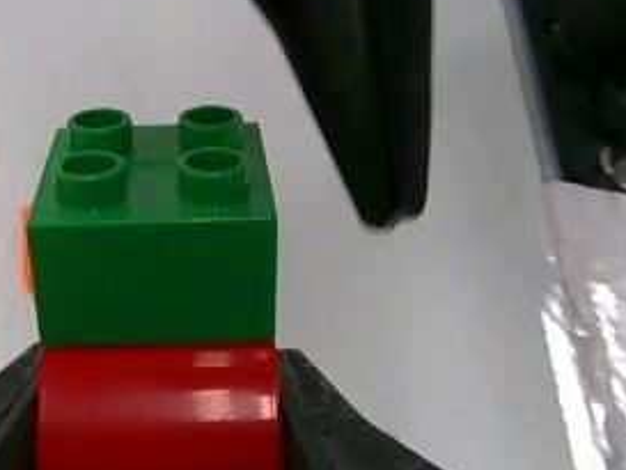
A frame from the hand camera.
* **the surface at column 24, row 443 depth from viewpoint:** 106 millimeters.
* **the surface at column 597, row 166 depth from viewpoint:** 510 millimeters.
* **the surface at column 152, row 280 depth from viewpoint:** 114 millimeters.
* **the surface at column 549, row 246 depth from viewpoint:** 473 millimeters.
